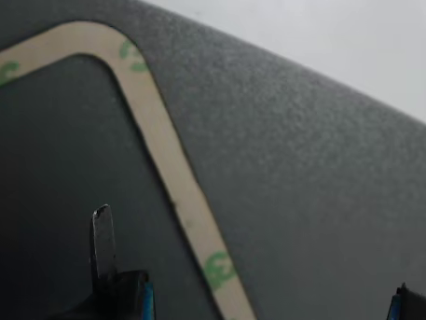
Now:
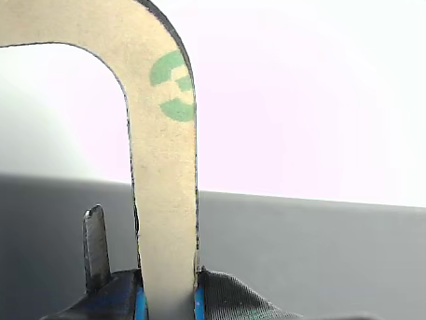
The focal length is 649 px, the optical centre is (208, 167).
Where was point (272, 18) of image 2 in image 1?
out of view
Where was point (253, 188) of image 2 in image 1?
[202, 14]
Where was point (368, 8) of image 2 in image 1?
out of view
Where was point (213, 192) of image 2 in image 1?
[159, 4]
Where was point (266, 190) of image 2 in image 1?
[215, 20]
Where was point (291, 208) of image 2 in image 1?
[235, 50]
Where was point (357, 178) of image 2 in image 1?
[315, 41]
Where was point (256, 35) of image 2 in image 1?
out of view
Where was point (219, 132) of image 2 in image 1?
out of view
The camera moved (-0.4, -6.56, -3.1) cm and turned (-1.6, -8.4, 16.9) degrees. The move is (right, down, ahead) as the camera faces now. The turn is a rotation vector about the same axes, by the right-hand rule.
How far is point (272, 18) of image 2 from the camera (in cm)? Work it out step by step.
Match in image 1: out of view, so can't triangulate
Depth ≈ 21.5 cm
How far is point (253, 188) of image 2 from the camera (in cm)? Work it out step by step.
Match in image 1: (202, 14)
Lens distortion: too large to triangulate
Depth ≈ 23.7 cm
